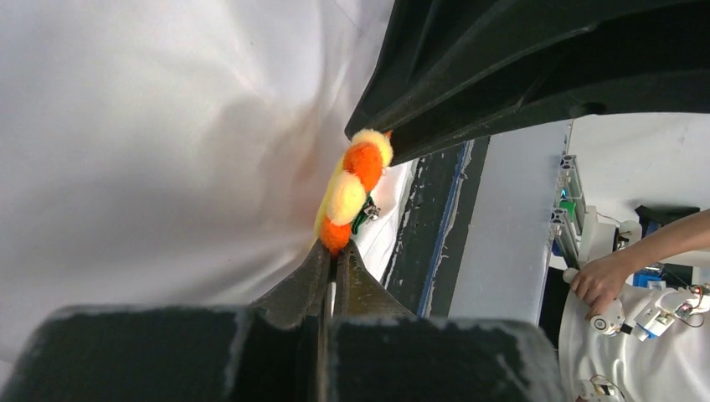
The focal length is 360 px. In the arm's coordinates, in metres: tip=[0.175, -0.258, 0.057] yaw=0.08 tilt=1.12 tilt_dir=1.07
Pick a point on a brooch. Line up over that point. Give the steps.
Brooch: pixel (351, 184)
Where the gripper would land: (273, 235)
Offset right in the picture ≈ -0.016 m (as if seen from straight overhead; perspective puts the point's pixel right of the landing spot)
Offset up in the picture ≈ 0.024 m
Picture right, in the arm's axes = (cos(yaw), sin(yaw)) = (cos(0.08), sin(0.08)) = (0.997, 0.080)
Picture up, in the arm's axes = (-sin(yaw), cos(yaw)) = (-0.080, 0.997)
Move = offset right * picture right + offset up * picture up = -0.016 * (0.997, 0.080) + 0.024 * (-0.080, 0.997) = (-0.018, 0.023) m
New position = tip + move = (0.175, -0.258) + (-0.018, 0.023) = (0.157, -0.235) m
Distance to move = sqrt((-0.018)^2 + 0.023^2) = 0.029 m
Lined up before the move (within 0.02 m)? 0.029 >= 0.02, so no
